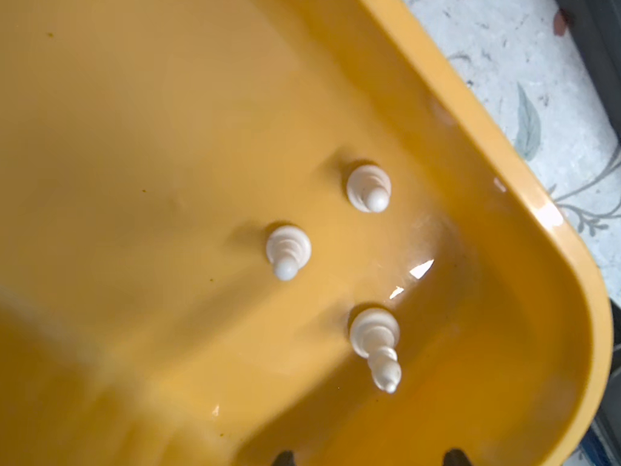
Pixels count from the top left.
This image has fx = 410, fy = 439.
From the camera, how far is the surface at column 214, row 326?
About 16.5 centimetres
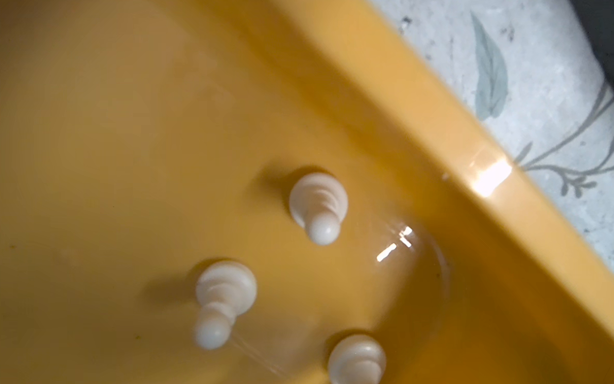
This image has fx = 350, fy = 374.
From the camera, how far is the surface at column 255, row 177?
About 9.9 centimetres
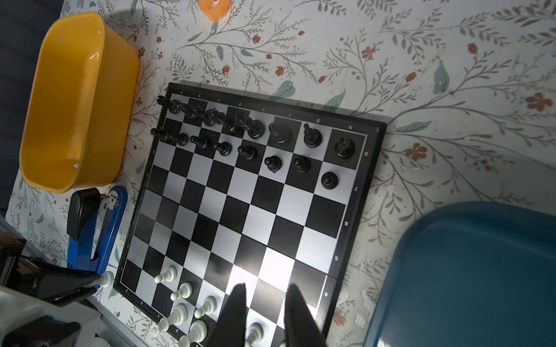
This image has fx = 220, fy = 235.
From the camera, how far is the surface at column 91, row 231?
About 30.6 centimetres
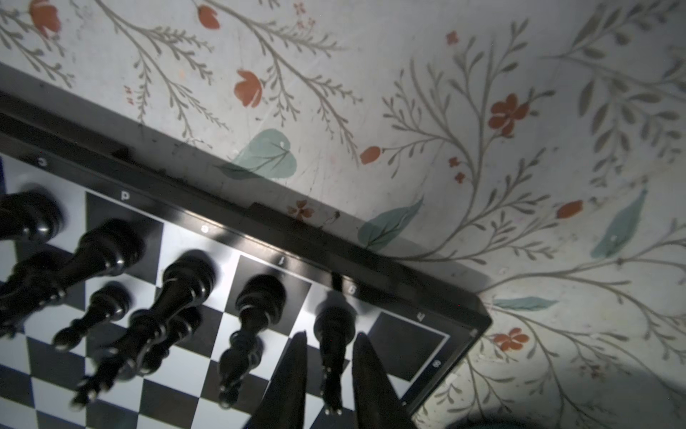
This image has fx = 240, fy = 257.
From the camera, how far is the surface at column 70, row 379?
About 13.7 centimetres
